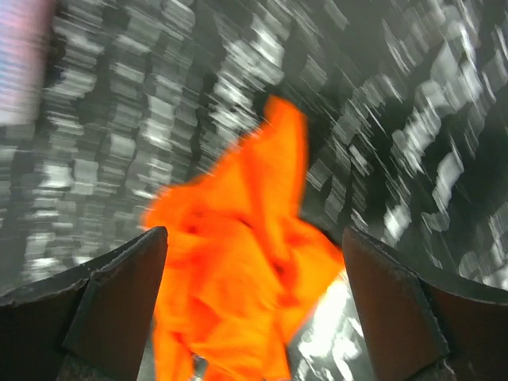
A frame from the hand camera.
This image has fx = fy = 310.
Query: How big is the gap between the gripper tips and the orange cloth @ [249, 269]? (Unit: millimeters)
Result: 190 millimeters away.
